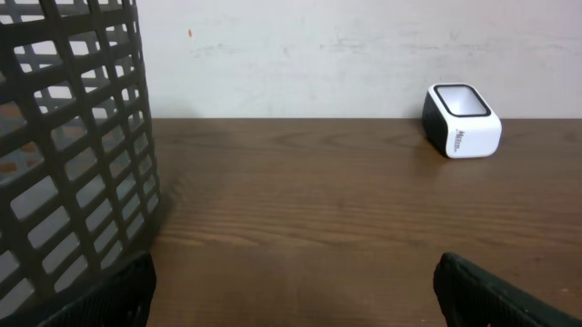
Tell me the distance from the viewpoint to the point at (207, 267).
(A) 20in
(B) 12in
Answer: (B) 12in
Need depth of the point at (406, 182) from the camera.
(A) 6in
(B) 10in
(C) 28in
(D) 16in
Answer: (D) 16in
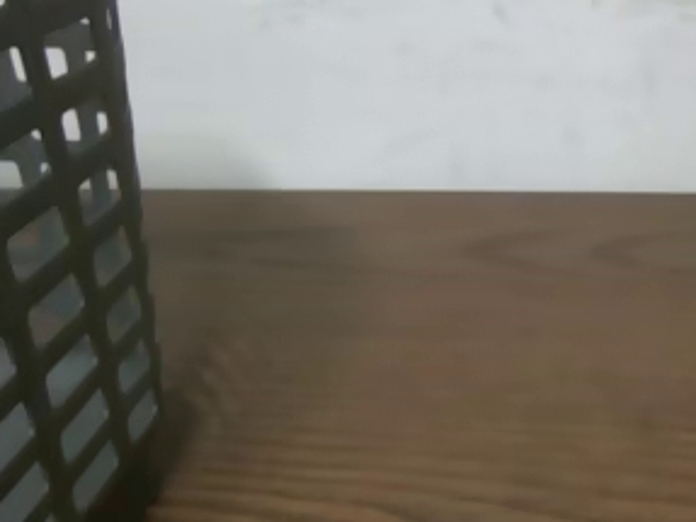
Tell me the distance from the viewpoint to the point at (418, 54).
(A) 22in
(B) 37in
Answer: (A) 22in
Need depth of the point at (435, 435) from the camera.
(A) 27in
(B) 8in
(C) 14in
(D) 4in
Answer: (C) 14in
